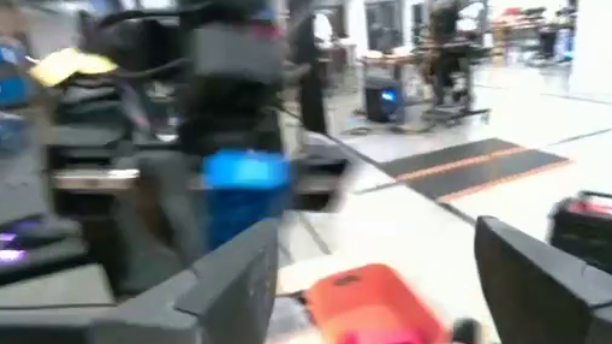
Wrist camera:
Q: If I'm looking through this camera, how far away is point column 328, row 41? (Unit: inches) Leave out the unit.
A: 202.1
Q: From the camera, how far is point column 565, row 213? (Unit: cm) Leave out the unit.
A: 179.9
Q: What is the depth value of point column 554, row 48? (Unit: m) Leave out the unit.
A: 4.802
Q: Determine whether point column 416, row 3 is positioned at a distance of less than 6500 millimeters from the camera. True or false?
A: true
